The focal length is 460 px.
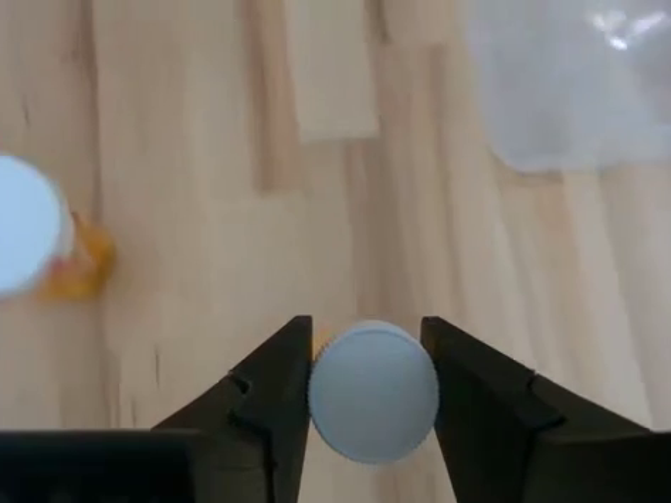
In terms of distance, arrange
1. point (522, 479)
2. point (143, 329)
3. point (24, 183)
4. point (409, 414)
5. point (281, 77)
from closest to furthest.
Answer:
point (522, 479), point (409, 414), point (24, 183), point (143, 329), point (281, 77)

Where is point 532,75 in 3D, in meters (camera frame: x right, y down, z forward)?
(0.108, -0.097, 0.253)

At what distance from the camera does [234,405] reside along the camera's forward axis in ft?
0.207

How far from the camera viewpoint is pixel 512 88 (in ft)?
0.820

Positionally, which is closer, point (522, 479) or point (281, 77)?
point (522, 479)

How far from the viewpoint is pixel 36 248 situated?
0.451 feet

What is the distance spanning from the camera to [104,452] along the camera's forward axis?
3.4cm

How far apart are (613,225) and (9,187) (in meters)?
0.271

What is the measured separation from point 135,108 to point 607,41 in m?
0.262

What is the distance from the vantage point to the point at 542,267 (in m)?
0.235

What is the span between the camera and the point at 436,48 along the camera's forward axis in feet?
0.810

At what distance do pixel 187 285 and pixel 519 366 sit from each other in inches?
6.36

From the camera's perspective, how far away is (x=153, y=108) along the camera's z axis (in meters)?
0.218

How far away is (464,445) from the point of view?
0.266 ft

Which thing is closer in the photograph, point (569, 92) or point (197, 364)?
point (197, 364)

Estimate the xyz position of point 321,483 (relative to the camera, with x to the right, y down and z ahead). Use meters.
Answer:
(-0.006, 0.103, 0.202)

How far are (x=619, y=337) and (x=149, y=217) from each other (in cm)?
24.0

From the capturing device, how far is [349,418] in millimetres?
94

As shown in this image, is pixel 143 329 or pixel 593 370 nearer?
pixel 143 329

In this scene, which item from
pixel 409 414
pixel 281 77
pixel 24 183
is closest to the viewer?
pixel 409 414

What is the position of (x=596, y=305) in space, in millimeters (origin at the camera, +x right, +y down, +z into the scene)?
(134, 28, 237)

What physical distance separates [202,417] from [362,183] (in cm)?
17.9

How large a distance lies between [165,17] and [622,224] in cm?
26.0
